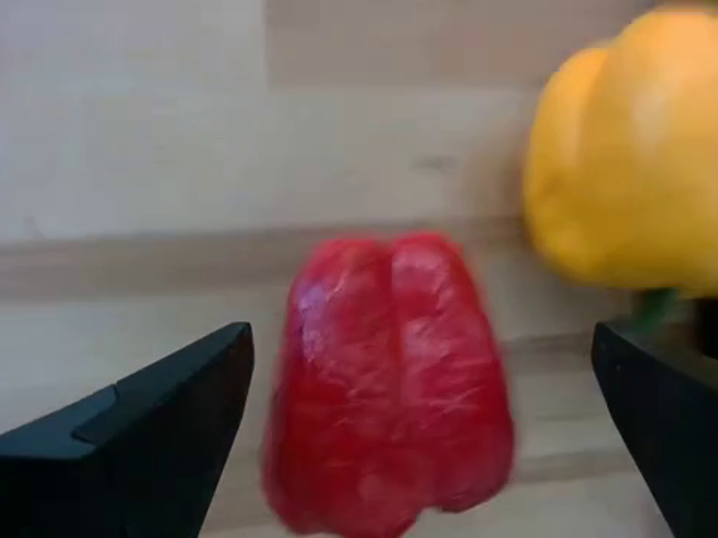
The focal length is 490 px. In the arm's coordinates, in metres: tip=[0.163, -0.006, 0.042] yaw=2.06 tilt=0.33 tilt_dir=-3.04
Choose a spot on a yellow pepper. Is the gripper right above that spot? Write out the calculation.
Yellow pepper: at (693, 150)
Where the gripper would land: (438, 351)
Offset right in the image ≈ 0.060 m
Offset up in the image ≈ 0.046 m
Image right, in the arm's axes = (cos(yaw), sin(yaw)) = (cos(2.06), sin(2.06)) = (-0.470, 0.883)
Image up, in the arm's axes = (-sin(yaw), cos(yaw)) = (-0.883, -0.470)
Move = offset right × image right + offset up × image up = 0.060 × (-0.470, 0.883) + 0.046 × (-0.883, -0.470) = (-0.069, 0.031) m
Goal = tip + move = (0.163, -0.006) + (-0.069, 0.031) = (0.094, 0.025) m
Length of the move = √((-0.069)² + 0.031²) = 0.076 m
Lined up (within 0.02 m)? 0.076 ≥ 0.02, so no
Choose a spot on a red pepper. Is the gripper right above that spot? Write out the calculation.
Red pepper: at (392, 380)
Where the gripper would land: (438, 351)
Offset right in the image ≈ -0.011 m
Offset up in the image ≈ -0.006 m
Image right, in the arm's axes = (cos(yaw), sin(yaw)) = (cos(2.06), sin(2.06)) = (-0.470, 0.883)
Image up, in the arm's axes = (-sin(yaw), cos(yaw)) = (-0.883, -0.470)
Move = offset right × image right + offset up × image up = -0.011 × (-0.470, 0.883) + (-0.006) × (-0.883, -0.470) = (0.010, -0.007) m
Goal = tip + move = (0.163, -0.006) + (0.010, -0.007) = (0.173, -0.013) m
Length of the move = √(0.010² + (-0.007)²) = 0.012 m
Lined up (within 0.02 m)? 0.012 < 0.02, so yes
